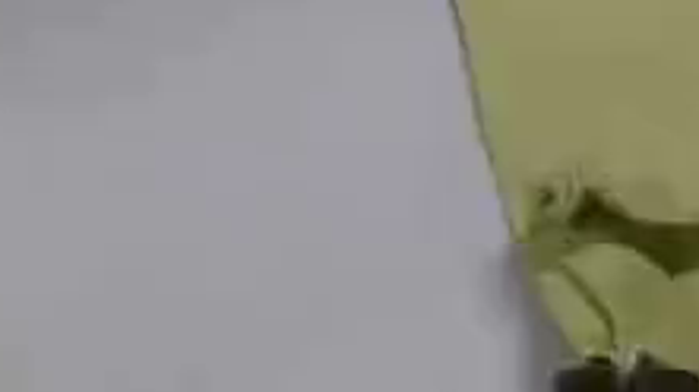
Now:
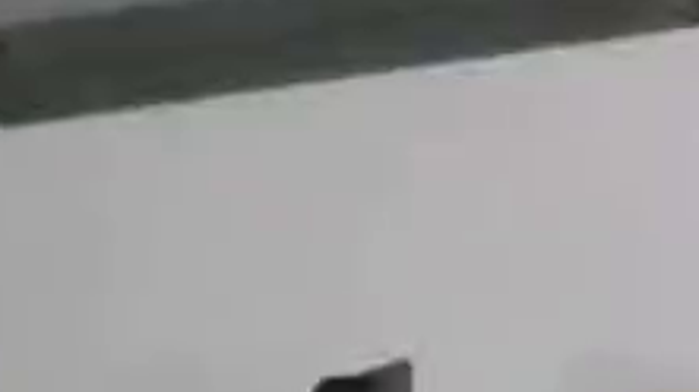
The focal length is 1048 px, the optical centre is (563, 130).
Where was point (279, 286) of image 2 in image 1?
out of view
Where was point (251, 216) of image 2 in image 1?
out of view
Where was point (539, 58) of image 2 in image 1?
out of view
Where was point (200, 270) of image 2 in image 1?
out of view
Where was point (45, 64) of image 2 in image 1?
out of view
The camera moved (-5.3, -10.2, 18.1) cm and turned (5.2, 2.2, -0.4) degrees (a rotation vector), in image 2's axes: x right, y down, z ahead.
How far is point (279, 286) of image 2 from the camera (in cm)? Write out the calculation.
Same point in image 1: out of view, so can't triangulate
Depth ≈ 32.1 cm
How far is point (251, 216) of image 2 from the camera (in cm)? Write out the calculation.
Same point in image 1: out of view, so can't triangulate
Depth ≈ 35.8 cm
